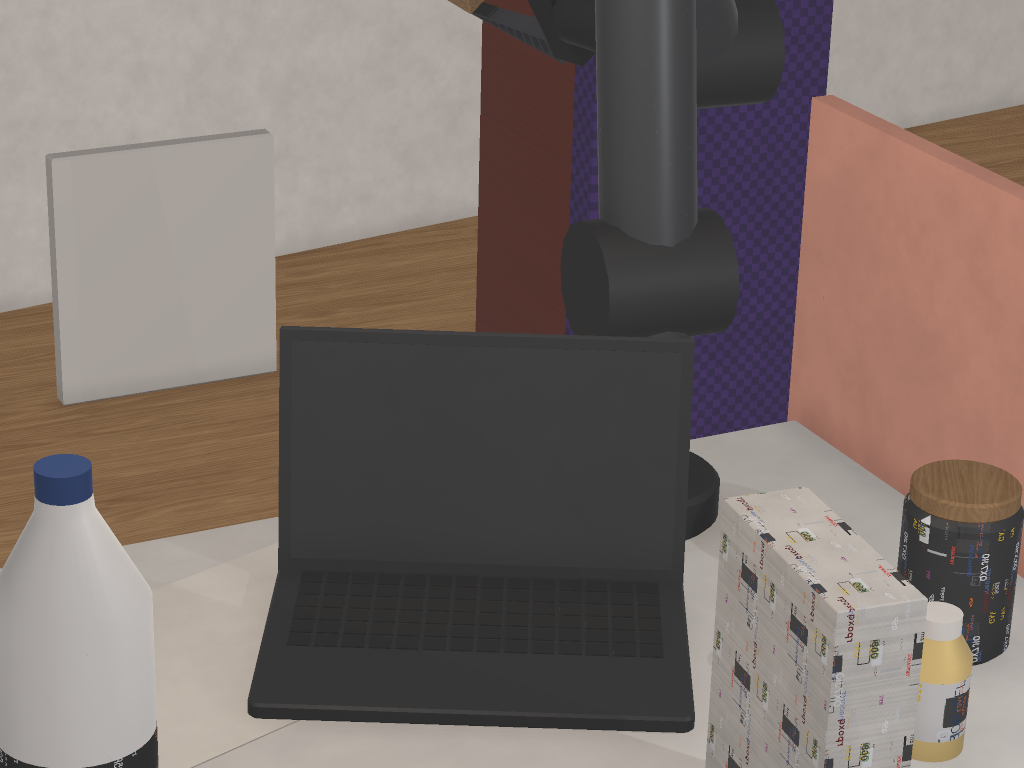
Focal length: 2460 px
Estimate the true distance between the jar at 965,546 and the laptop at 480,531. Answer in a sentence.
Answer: The distance is about 0.36 m.
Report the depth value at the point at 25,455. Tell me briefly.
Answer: Around 4.11 m.
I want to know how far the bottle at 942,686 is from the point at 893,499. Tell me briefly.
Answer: approx 0.41 m
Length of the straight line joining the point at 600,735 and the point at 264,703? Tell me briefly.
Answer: roughly 0.23 m
